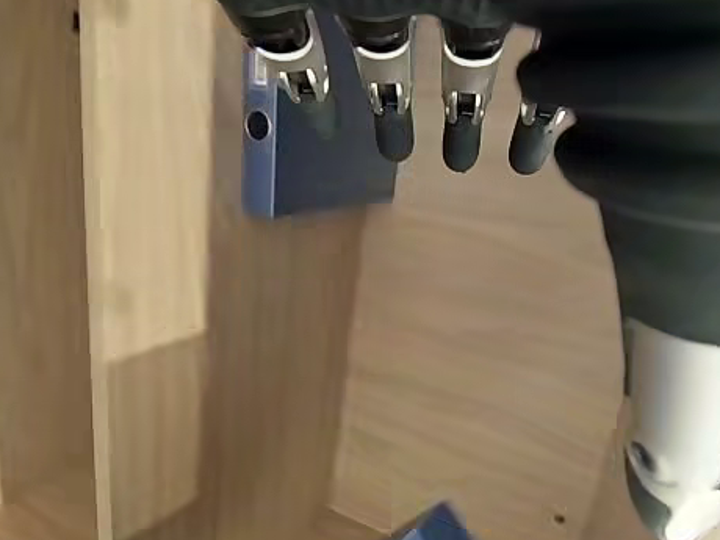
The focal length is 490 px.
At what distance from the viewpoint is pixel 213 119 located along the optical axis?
41.8cm

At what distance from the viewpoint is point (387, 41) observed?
133 millimetres

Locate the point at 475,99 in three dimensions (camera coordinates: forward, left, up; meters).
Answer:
(0.157, -0.037, 0.056)

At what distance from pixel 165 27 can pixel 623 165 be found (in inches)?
15.34

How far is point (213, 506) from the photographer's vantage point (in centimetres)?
51.0

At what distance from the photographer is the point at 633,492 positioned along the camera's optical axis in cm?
8.1

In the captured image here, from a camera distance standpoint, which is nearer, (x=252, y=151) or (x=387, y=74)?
(x=387, y=74)

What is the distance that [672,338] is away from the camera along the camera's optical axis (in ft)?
0.198

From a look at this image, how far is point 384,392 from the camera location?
67.2 cm

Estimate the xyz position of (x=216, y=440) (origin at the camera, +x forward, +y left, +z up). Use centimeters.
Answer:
(49.6, 13.6, -16.5)

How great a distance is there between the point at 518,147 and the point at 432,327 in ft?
1.548

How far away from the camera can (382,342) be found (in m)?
0.662

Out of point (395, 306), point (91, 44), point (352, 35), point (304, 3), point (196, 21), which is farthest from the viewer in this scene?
point (395, 306)

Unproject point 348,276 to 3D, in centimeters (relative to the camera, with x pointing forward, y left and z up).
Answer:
(65.5, 1.4, -0.8)

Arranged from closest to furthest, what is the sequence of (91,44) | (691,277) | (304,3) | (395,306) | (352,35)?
(691,277), (304,3), (352,35), (91,44), (395,306)

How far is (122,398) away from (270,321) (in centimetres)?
15.8

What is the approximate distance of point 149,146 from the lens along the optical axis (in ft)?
1.249

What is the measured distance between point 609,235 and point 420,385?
23.73 inches

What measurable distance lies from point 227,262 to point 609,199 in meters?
0.434

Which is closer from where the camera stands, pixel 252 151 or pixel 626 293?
pixel 626 293

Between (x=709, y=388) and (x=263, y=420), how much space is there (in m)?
0.535

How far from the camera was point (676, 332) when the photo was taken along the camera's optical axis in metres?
0.059

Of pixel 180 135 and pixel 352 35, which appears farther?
pixel 180 135
